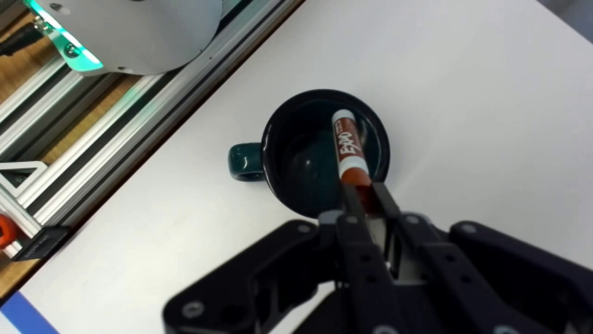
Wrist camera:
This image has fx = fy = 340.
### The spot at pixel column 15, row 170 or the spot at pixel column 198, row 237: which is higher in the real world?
The spot at pixel column 15, row 170 is higher.

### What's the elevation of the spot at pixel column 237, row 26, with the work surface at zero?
It's 4 centimeters up.

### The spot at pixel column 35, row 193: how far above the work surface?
Its height is 4 centimeters.

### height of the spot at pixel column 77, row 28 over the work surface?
It's 10 centimeters up.

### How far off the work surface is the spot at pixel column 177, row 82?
It's 4 centimeters up.

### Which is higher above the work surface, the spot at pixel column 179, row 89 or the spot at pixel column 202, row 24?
The spot at pixel column 202, row 24 is higher.

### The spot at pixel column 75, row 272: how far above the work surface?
Its height is 0 centimeters.

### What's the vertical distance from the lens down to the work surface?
It's 35 centimeters up.

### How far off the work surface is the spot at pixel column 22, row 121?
Its height is 4 centimeters.

